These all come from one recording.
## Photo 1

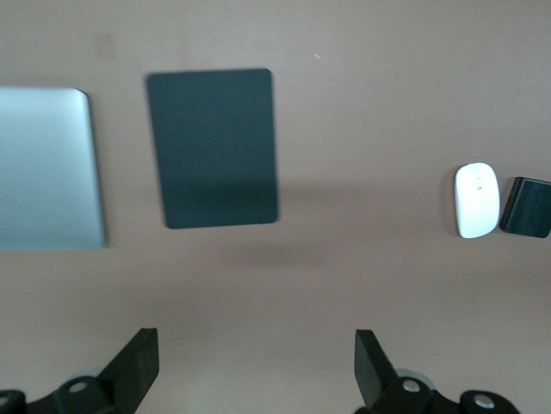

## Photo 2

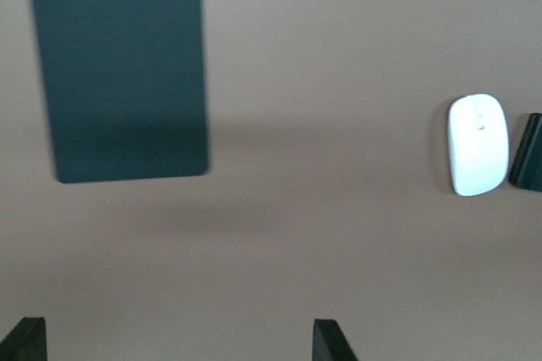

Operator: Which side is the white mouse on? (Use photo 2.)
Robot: right
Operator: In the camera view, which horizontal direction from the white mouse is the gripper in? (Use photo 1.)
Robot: left
